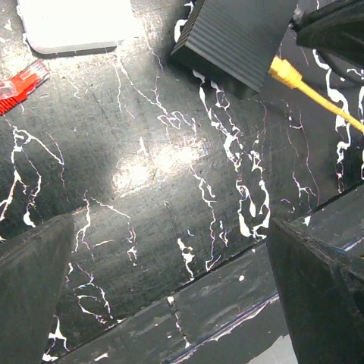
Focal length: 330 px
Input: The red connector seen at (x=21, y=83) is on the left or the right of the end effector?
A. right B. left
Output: B
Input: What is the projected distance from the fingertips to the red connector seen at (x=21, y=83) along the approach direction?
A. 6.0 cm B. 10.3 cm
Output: B
